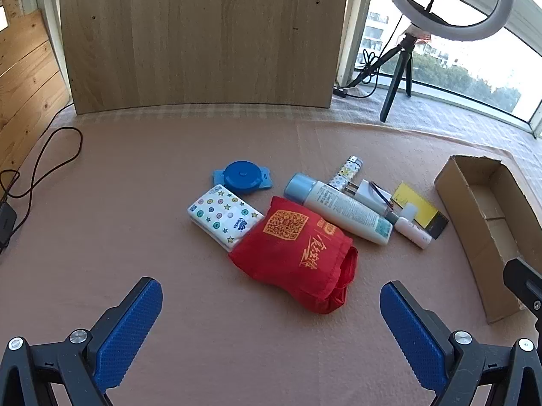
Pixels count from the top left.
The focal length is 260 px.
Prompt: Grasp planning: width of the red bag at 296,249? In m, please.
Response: 0.118 m

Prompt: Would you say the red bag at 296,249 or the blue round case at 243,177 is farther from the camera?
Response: The blue round case

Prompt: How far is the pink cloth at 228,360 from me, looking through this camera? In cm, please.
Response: 22.0 cm

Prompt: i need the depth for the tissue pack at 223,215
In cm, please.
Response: 28.7 cm

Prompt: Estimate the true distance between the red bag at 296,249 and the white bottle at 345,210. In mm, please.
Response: 94 mm

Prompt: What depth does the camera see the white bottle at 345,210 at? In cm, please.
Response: 30.6 cm

